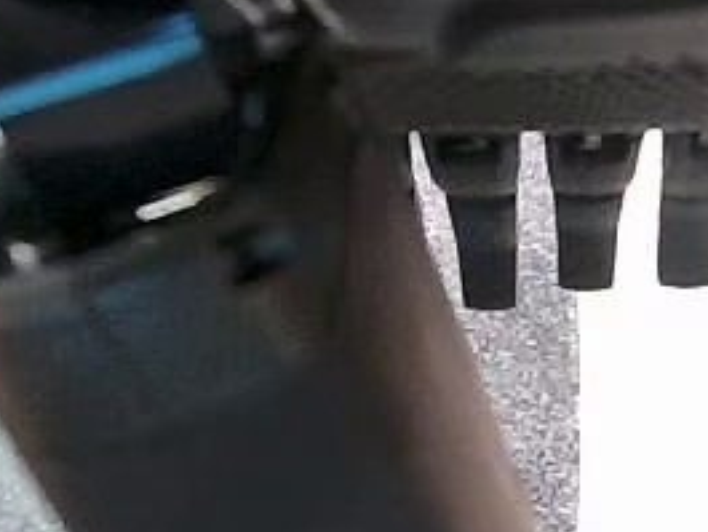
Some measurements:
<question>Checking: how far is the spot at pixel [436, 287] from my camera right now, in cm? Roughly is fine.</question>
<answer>That's 7 centimetres.</answer>
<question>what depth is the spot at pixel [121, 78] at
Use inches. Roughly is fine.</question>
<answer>It's 2 inches away.</answer>
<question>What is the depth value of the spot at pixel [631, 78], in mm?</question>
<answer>63 millimetres or so.</answer>
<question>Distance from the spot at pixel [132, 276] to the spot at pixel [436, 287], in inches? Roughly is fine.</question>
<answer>I'd say 1 inch.</answer>
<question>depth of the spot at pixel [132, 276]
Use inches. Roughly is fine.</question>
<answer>2 inches.</answer>
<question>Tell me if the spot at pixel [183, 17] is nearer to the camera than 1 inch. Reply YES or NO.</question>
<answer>NO</answer>
